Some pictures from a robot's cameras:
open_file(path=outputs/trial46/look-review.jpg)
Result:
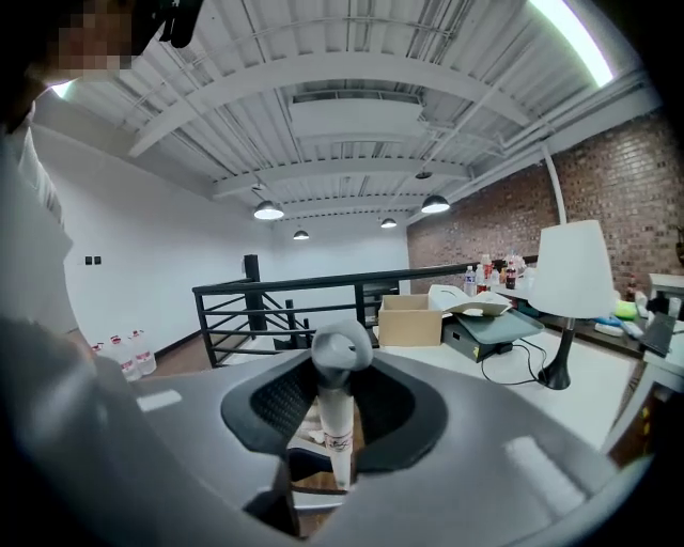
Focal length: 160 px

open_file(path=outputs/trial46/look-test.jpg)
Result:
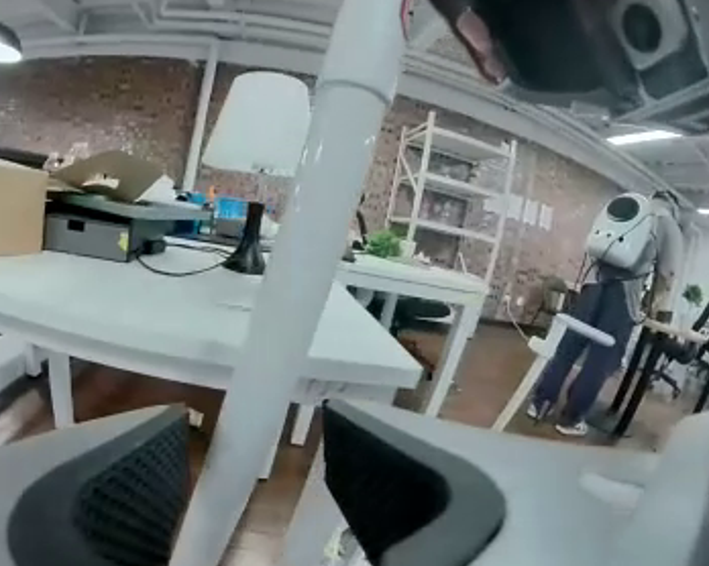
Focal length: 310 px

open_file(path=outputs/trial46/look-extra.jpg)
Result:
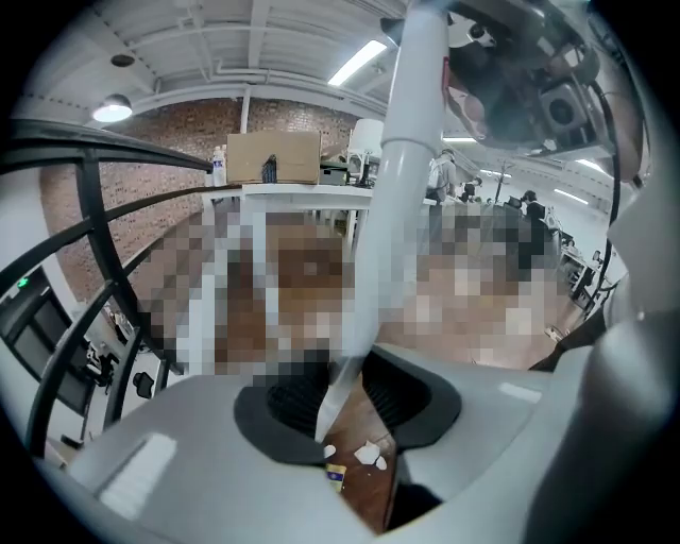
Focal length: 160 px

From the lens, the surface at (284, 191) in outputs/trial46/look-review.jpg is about 3.77 m away.
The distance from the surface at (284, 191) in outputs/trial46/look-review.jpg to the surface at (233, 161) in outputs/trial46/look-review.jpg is 1.62 m.
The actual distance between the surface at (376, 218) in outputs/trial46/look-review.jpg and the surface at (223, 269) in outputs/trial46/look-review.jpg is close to 5.45 m.
